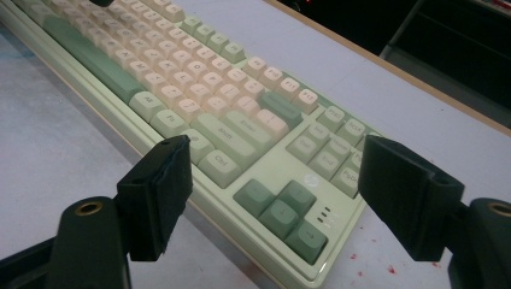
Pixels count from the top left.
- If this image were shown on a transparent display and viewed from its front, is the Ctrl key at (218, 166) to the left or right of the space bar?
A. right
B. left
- A. right
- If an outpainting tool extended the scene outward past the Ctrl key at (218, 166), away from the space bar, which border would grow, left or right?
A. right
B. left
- A. right
